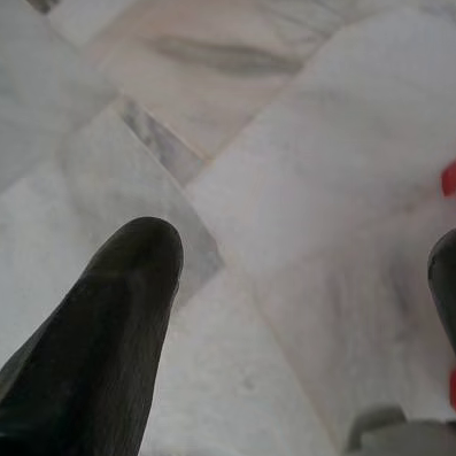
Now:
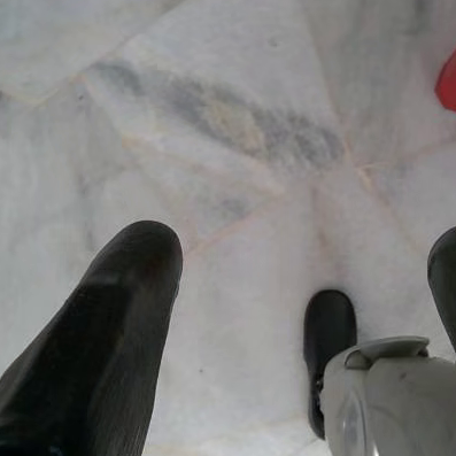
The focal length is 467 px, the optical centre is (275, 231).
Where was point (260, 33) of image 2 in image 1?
[230, 377]
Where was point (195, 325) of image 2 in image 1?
out of view
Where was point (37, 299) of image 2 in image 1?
out of view
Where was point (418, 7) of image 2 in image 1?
[401, 308]
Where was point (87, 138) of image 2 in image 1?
out of view
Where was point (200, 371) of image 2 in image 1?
out of view
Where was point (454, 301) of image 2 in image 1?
on the gripper
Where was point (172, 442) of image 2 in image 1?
out of view
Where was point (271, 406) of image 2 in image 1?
out of view
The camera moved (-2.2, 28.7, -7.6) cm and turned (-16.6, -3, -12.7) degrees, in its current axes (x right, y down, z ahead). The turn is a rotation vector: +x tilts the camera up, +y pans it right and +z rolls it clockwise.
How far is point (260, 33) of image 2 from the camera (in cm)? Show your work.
In image 1: (230, 377)
Lens distortion: small
With the camera's turn undone = (230, 377) rotated by (16.6, 3, 12.7) degrees = (241, 228)
Shift in y = 228 − 33 = 195 px
Pixels from centre = 228 − 231 = -3 px
Depth = (focal length × move down − pixels from centre × move ahead) ÷ shift = (467 × 28.7 − (-3) × (-7.6)) ÷ 195 = (13402.9 − 22.8) ÷ 195 = 13380.1 ÷ 195 = 68.6 cm
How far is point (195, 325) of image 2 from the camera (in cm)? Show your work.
In image 1: out of view, so can't triangulate
Depth ≈ 65.8 cm
